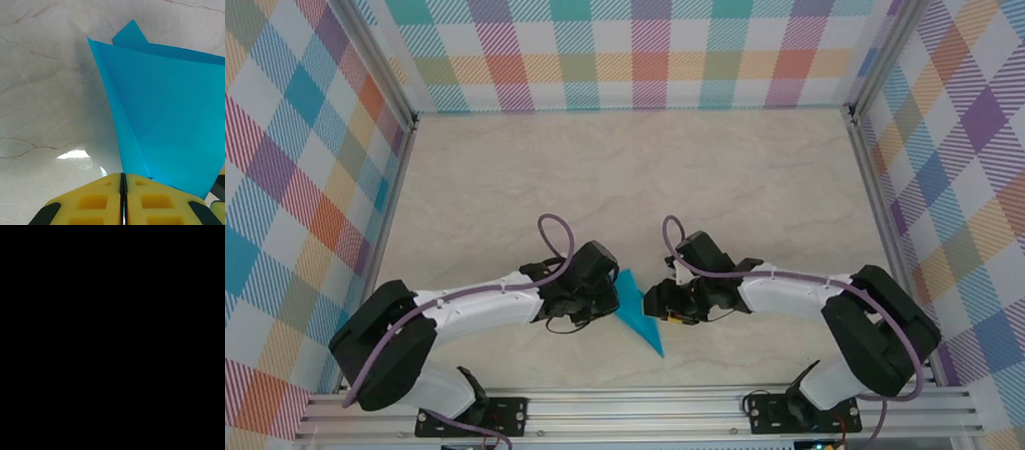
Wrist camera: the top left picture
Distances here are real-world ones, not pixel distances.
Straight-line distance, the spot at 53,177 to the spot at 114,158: 4 cm.
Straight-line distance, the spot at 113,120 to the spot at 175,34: 7 cm.
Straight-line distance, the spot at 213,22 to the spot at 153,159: 11 cm.
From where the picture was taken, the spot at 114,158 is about 13 cm away.
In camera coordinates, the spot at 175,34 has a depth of 12 cm.
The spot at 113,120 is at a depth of 12 cm.
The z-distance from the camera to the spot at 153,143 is 11 cm.
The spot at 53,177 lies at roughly 11 cm from the camera.
